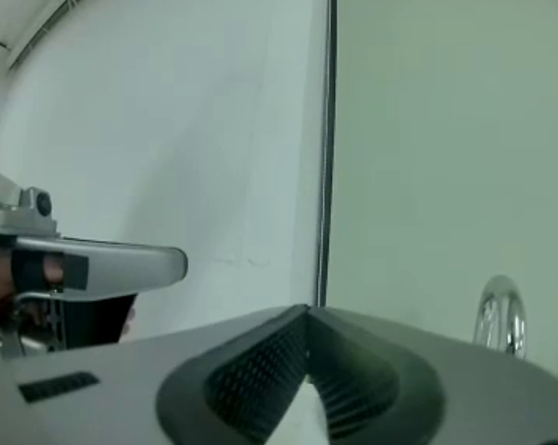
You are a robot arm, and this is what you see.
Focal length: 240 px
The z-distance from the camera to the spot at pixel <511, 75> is 13.9 inches.
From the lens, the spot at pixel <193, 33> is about 20.7 inches away.
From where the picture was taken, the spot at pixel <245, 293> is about 16.7 inches away.
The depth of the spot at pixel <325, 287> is 20.9 inches.
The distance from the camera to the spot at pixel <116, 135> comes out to 24.1 inches.
